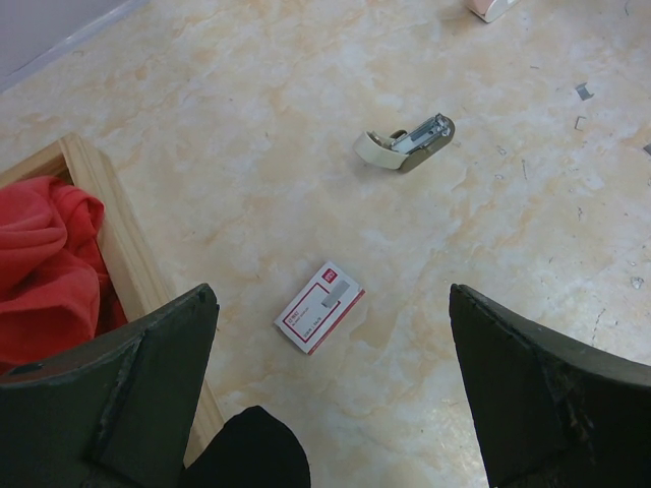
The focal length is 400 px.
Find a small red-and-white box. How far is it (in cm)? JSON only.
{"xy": [331, 294], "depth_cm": 31.9}
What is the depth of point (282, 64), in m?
0.406
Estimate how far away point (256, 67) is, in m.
0.410
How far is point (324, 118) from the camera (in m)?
0.380
